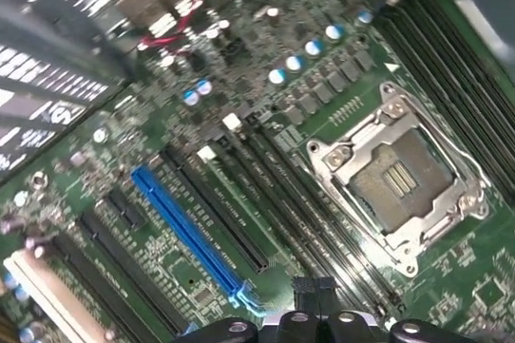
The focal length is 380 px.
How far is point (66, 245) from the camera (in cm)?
20.9
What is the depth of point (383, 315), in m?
0.221
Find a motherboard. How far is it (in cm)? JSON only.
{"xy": [336, 131], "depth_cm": 22.2}
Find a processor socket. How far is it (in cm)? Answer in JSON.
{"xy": [400, 178], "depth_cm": 22.3}
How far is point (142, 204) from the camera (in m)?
0.219
